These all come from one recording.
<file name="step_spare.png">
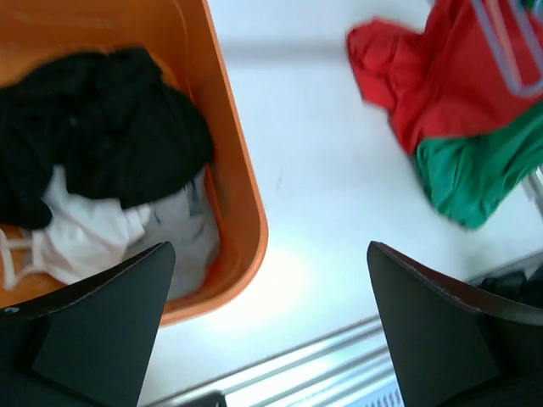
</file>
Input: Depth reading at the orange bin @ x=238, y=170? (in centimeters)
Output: 32.9 cm.
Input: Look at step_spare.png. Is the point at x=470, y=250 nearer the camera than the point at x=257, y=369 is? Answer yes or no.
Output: No.
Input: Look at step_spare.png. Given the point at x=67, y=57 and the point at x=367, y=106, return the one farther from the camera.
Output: The point at x=367, y=106.
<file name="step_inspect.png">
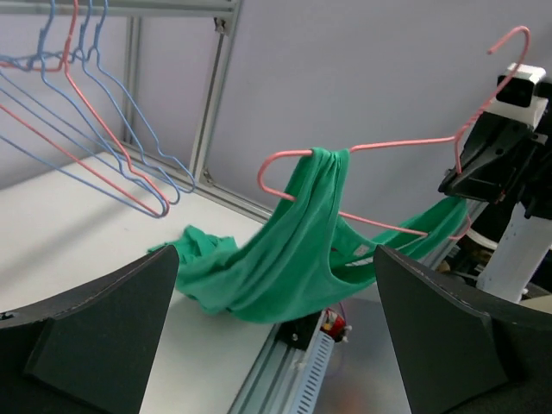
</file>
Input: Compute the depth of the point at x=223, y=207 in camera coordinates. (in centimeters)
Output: 99.1 cm.
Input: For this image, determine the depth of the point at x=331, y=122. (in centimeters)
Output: 85.6 cm.
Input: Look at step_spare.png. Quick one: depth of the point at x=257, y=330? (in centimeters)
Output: 43.8 cm.
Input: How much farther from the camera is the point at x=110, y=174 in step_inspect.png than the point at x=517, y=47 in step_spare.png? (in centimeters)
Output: 48.2 cm.
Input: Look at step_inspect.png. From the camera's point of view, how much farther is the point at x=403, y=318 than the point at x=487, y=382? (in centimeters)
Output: 4.7 cm.
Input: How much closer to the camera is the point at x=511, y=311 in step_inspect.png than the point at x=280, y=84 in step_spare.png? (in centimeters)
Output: 49.3 cm.
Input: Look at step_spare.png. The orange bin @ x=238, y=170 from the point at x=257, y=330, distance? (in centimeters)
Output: 22.7 cm.
